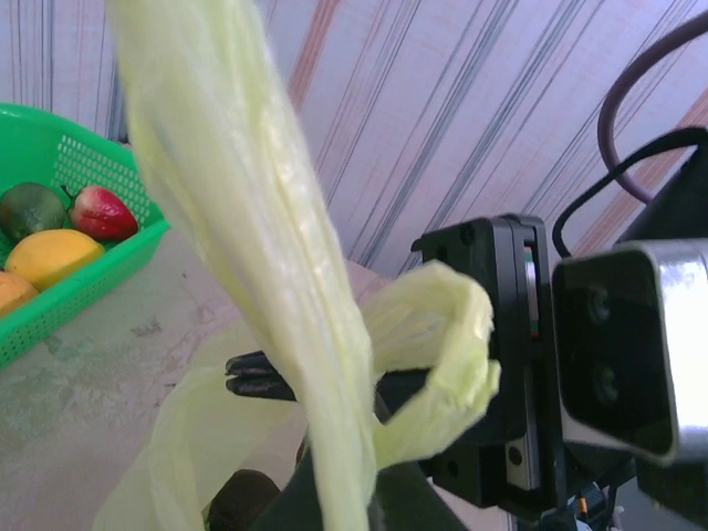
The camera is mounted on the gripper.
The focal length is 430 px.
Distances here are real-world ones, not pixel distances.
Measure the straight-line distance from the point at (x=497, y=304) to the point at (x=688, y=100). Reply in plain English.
~24.8 inches
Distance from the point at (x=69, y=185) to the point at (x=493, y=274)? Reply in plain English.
~22.7 inches
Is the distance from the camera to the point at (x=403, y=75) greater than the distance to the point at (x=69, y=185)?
yes
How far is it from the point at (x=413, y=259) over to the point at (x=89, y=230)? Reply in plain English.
It's about 19.5 inches.
